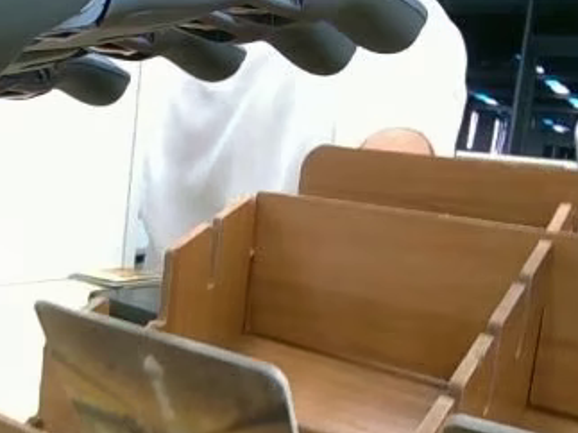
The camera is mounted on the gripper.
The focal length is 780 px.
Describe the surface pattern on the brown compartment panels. The brown panels have a smooth, wood-grain look with faint streaks.
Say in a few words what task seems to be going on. Sorting items in a wooden organizer
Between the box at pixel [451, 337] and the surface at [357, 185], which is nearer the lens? the box at pixel [451, 337]
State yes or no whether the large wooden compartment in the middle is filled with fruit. No, it looks empty
